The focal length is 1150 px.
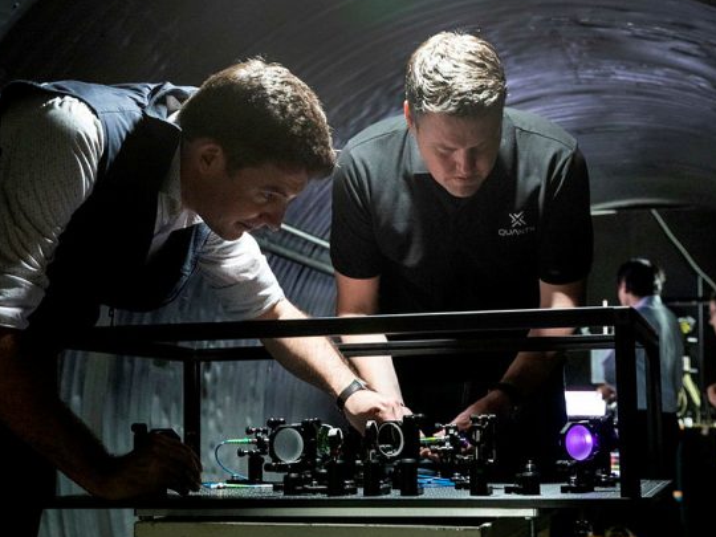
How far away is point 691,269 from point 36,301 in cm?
1146

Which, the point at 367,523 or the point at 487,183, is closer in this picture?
the point at 367,523

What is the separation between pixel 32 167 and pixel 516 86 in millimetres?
5328

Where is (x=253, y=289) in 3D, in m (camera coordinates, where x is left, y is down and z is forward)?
(0.31, 0.06, 3.45)

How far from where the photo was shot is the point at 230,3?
4.79m

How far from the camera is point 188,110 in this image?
293 centimetres

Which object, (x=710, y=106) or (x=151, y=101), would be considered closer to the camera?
(x=151, y=101)

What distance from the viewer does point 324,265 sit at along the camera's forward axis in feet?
24.8

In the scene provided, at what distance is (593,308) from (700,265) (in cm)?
1109

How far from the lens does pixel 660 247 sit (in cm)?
1316

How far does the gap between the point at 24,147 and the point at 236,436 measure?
4514mm

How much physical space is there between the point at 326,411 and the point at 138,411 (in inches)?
132

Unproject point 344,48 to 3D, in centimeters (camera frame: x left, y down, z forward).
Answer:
(7, -110, 575)

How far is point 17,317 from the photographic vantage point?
96.2 inches

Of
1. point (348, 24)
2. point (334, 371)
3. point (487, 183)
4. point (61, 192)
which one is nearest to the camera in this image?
point (61, 192)

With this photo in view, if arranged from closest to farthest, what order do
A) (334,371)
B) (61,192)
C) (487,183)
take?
(61,192) → (334,371) → (487,183)

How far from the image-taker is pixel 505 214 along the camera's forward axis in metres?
4.05

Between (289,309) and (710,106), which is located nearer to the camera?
(289,309)

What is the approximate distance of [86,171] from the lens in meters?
2.56

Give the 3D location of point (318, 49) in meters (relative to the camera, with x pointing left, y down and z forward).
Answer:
(0.19, -1.07, 5.61)

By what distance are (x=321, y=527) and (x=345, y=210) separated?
5.86 ft

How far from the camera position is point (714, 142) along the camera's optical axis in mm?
8903

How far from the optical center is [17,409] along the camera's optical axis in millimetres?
2478
